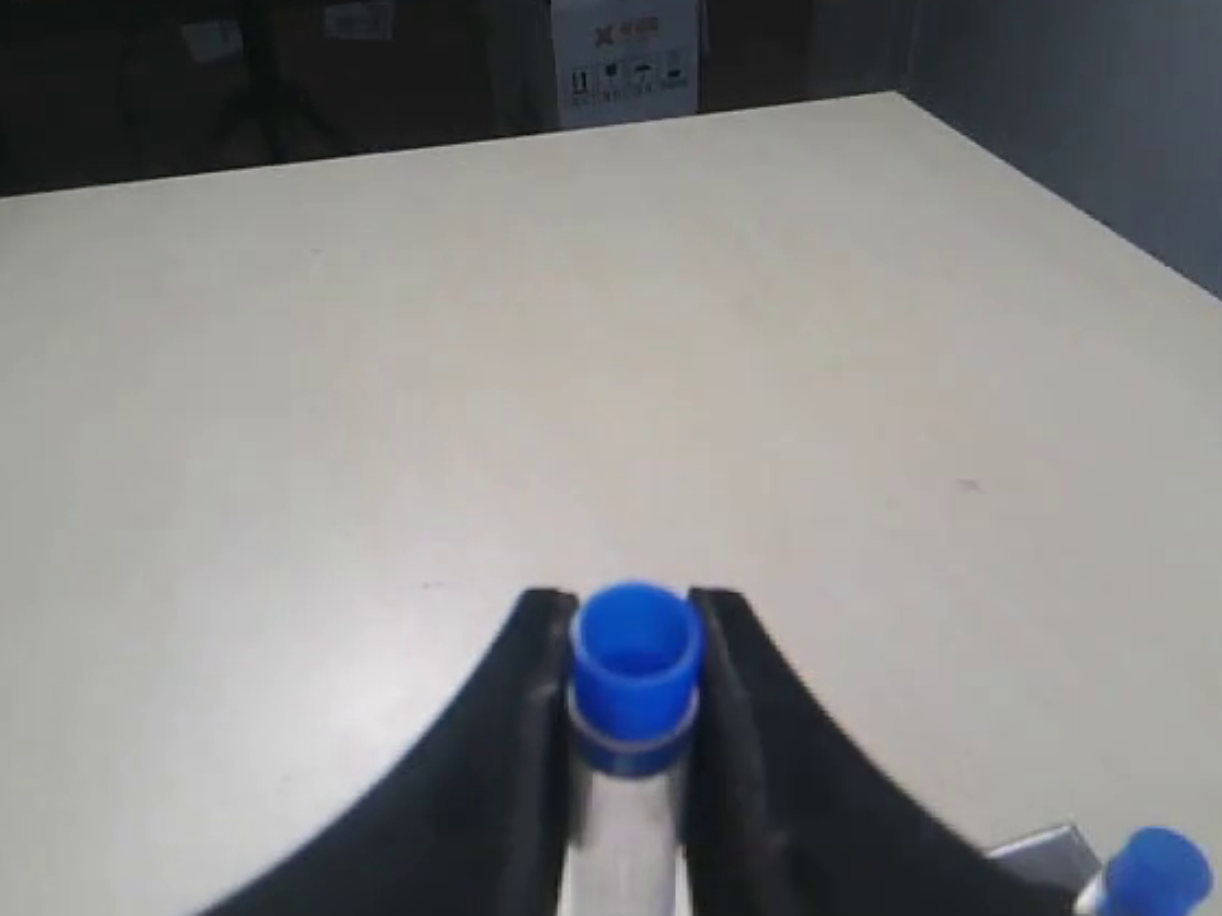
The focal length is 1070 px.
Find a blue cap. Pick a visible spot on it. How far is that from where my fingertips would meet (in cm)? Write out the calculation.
Where the fingertips would meet: at (632, 666), depth ≈ 12.0 cm
Blue cap: at (637, 637), depth ≈ 10.6 cm
Forward = object depth − fingertip depth = 10.6 − 12.0 = -1.4 cm
Right of the fingertips ≈ 0.0 cm
Down from the fingertips ≈ -0.7 cm
Straight-line distance = √(forward² + right² + down²) = √((-1.4)² + 0.0² + (-0.7)²) = 1.6 cm
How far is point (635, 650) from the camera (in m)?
0.105
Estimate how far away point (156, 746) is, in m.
0.316
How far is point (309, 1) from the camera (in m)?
1.623
